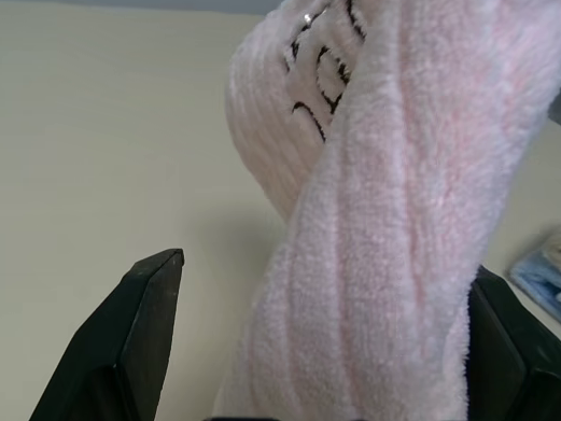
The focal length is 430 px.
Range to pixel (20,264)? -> Approximately 30.6 centimeters.
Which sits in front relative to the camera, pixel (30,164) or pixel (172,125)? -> Pixel (30,164).
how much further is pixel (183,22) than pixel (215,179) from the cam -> Approximately 36.1 centimeters.
